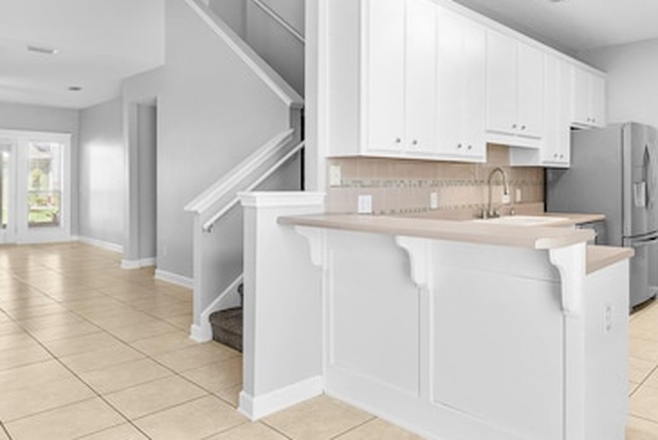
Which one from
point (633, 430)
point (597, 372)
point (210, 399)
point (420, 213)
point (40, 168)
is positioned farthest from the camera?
point (40, 168)

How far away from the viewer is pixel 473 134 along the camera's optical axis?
11.6 ft

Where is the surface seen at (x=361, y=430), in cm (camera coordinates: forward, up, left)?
(255, -101, -17)

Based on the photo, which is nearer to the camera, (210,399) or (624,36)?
(210,399)

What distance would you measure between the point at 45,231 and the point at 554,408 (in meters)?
10.5

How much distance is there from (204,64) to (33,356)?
338 cm

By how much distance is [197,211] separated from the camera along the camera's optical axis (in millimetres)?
4123

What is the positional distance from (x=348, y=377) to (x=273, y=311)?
55cm

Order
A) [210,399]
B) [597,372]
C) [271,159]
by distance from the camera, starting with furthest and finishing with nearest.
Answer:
[271,159] > [210,399] > [597,372]

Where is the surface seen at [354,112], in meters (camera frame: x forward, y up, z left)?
(2.86, 0.61, -0.15)

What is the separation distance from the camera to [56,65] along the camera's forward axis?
22.7 ft

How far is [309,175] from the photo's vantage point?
314 centimetres

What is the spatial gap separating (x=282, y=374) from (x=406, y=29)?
2092mm

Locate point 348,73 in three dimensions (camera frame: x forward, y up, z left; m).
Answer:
(2.88, 0.84, -0.12)

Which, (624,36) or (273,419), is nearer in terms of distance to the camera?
(273,419)

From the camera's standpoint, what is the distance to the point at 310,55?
3080 mm

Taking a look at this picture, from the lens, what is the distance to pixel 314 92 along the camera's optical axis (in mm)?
3064

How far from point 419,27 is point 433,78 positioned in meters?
0.33

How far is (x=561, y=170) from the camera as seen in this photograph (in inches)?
192

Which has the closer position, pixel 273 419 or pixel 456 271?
pixel 456 271

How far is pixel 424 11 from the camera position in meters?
3.09

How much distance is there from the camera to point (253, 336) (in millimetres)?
2744

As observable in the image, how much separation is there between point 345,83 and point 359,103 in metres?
0.18
